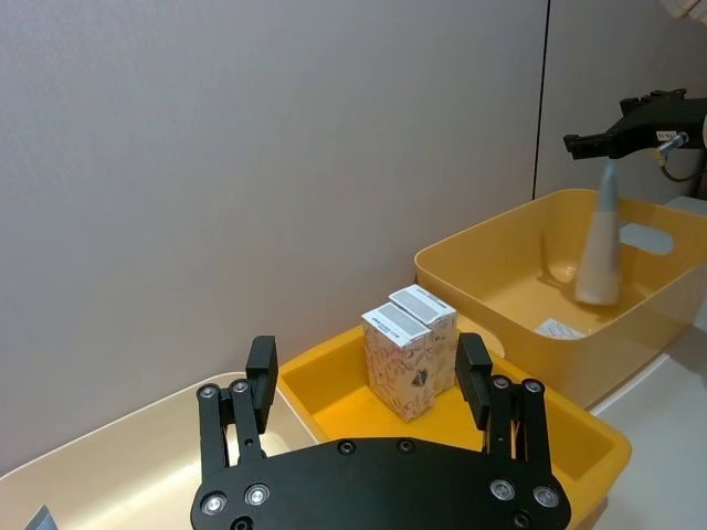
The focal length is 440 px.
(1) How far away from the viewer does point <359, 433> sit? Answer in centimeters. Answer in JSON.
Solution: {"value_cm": 42.0}
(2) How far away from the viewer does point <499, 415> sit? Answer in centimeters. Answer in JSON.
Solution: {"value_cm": 15.0}
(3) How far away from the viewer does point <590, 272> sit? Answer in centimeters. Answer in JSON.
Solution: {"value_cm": 53.1}
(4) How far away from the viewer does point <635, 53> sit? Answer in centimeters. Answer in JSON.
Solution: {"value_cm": 56.8}
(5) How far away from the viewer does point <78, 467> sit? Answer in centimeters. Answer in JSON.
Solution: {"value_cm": 35.5}
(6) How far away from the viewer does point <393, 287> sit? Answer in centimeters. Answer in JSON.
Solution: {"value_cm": 49.1}
